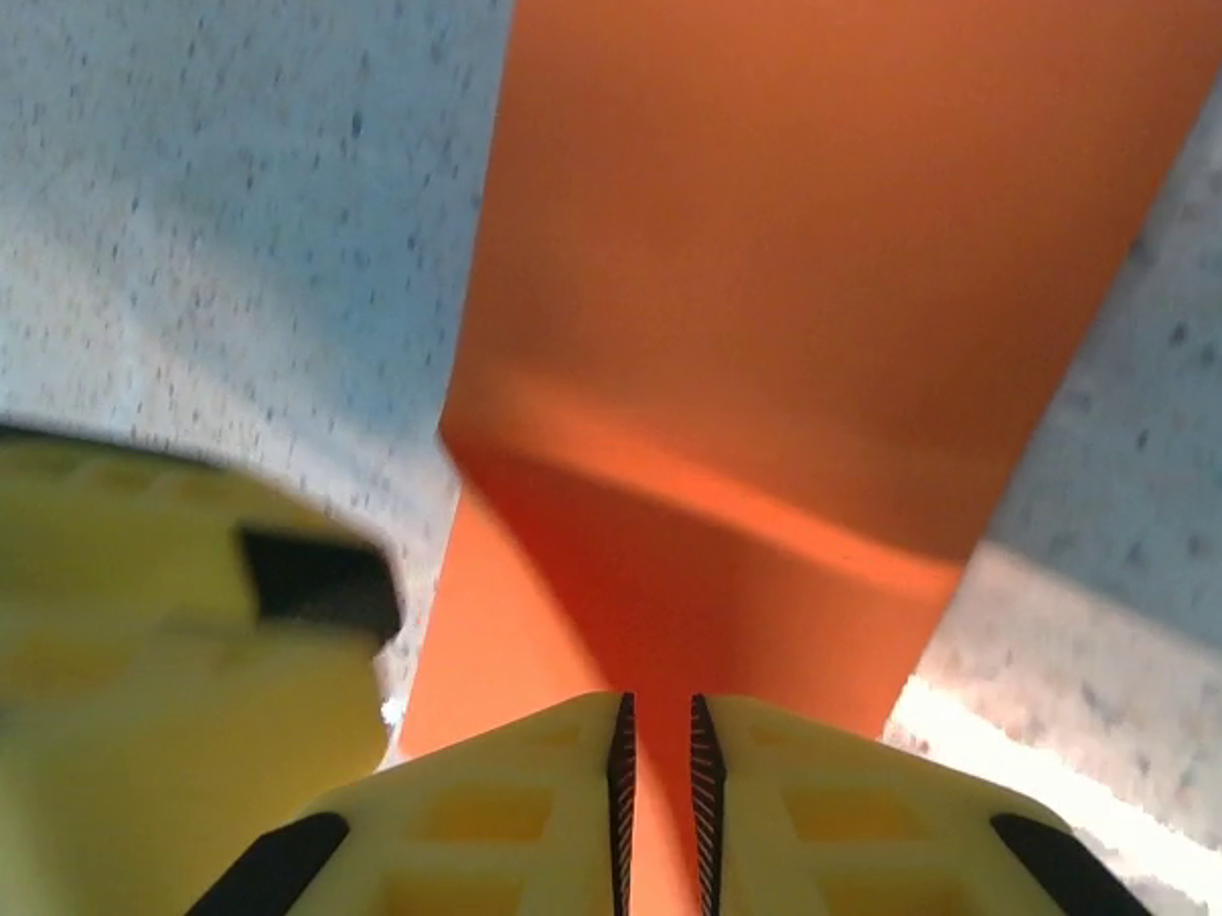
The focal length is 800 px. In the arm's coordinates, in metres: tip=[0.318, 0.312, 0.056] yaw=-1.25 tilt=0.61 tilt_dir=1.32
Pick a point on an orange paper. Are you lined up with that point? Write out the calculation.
Orange paper: pixel (821, 191)
Spot straight below the gripper: (801, 610)
Offset right in the picture ~ 0.002 m
Offset up in the picture ~ 0.067 m
Picture right, in the arm's axes = (cos(yaw), sin(yaw)) = (cos(-1.25), sin(-1.25)) = (0.315, -0.949)
Picture up, in the arm's axes = (-sin(yaw), cos(yaw)) = (0.949, 0.315)
Move = offset right * picture right + offset up * picture up = 0.002 * (0.315, -0.949) + 0.067 * (0.949, 0.315) = (0.064, 0.019) m
Goal = tip + move = (0.318, 0.312) + (0.064, 0.019) = (0.382, 0.331) m
Distance to move = sqrt(0.064**2 + 0.019**2) = 0.067 m
Lined up (within 0.02 m)? 0.067 >= 0.02, so no
